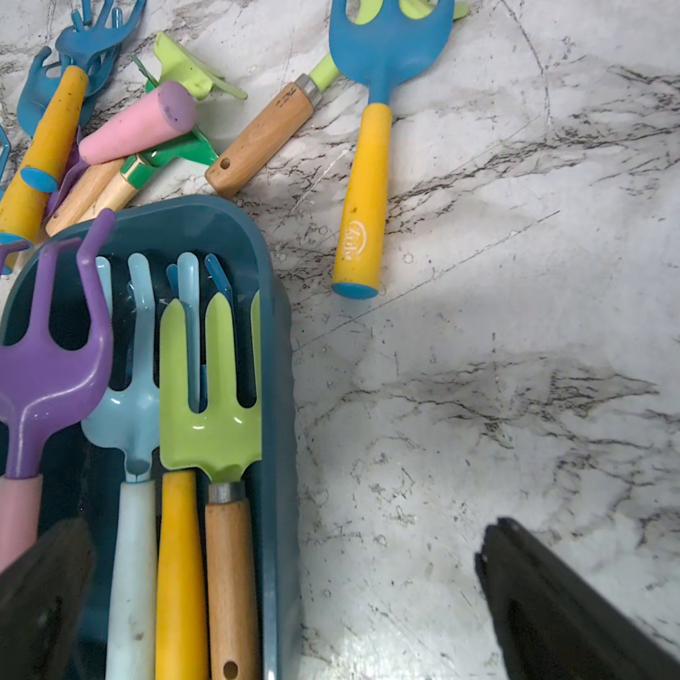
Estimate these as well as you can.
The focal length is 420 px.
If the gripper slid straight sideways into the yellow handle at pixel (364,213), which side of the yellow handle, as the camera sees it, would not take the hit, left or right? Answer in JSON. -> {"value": "right"}
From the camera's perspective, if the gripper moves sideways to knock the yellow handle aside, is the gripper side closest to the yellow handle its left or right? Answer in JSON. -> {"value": "right"}
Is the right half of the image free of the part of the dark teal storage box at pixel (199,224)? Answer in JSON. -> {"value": "yes"}
